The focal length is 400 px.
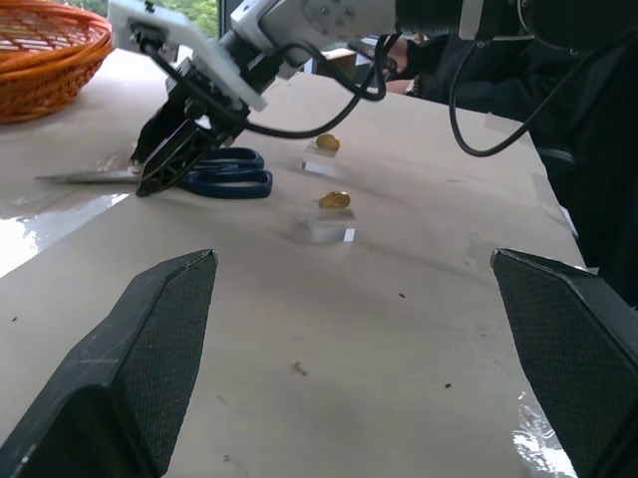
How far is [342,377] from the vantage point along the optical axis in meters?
0.184

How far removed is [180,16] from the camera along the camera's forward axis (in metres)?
0.254

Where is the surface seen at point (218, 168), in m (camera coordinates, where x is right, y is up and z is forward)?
(-0.084, 0.055, 0.325)

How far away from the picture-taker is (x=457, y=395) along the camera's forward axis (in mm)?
184

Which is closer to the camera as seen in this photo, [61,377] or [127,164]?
[61,377]

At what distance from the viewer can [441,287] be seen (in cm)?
25.3

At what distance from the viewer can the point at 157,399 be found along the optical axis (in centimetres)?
6.6

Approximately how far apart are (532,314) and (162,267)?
0.079 metres

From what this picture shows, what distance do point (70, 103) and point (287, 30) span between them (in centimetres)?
29.3

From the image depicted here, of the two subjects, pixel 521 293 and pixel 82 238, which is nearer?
pixel 521 293

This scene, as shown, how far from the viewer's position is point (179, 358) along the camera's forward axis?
7.6cm

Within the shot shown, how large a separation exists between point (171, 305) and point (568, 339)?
0.239 feet

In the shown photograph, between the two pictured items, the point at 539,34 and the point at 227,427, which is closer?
the point at 227,427

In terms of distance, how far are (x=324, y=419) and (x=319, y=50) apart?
0.783 feet

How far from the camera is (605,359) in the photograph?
0.062 metres

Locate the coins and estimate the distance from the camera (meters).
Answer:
[334,199], 0.280 meters

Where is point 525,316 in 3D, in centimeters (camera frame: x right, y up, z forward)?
(4.5, -1.8, 8.7)

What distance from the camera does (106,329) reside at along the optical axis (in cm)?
6.4
